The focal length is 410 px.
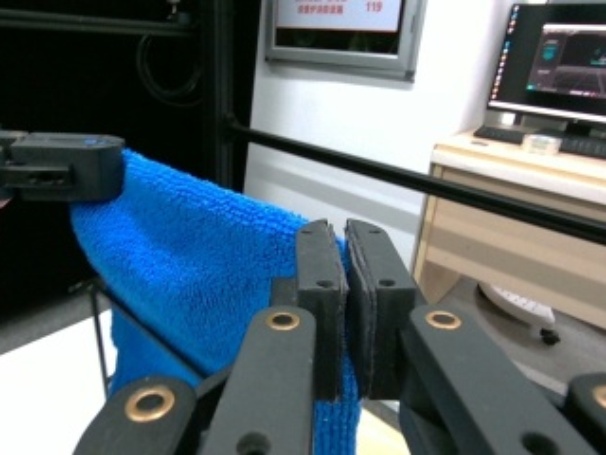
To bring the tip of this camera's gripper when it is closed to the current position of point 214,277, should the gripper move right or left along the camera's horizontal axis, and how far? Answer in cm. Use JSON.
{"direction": "left", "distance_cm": 4.3}

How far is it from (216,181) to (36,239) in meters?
0.660

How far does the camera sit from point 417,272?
145.4cm

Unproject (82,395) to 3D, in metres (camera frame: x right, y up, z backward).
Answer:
(-0.255, -0.194, -0.470)

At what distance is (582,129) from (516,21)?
435mm

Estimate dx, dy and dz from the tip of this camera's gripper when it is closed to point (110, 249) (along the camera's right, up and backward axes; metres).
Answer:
(-0.095, -0.001, -0.071)

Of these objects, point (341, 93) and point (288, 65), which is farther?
point (288, 65)

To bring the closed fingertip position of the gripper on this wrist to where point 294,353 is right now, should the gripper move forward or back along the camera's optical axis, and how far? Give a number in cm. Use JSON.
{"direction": "back", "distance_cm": 5.2}

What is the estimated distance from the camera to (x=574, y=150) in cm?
123.4

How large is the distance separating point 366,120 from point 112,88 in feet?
2.754

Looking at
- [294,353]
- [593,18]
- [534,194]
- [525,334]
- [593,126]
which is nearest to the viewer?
[294,353]

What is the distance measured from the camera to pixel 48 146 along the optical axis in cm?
16.5

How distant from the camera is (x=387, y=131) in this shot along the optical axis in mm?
1357

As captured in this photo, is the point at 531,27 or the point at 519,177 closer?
the point at 519,177

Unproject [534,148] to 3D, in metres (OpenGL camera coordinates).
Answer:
(0.677, 0.229, -1.198)

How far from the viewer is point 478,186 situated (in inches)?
47.99

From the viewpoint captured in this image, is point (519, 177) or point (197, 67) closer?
point (519, 177)

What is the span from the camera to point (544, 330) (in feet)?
4.991

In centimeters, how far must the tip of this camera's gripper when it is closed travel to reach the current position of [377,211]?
140.2

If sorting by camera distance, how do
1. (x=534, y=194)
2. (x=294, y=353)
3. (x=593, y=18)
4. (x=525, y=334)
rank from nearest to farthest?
(x=294, y=353) < (x=534, y=194) < (x=593, y=18) < (x=525, y=334)

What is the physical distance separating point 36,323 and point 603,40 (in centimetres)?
210.1

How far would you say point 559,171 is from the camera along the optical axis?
3.560 feet

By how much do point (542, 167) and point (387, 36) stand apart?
593mm

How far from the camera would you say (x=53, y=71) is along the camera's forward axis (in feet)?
3.847

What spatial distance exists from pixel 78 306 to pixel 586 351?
191.7 cm

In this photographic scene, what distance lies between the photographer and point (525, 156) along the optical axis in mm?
1186

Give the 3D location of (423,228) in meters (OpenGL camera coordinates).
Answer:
(0.407, -0.003, -1.394)
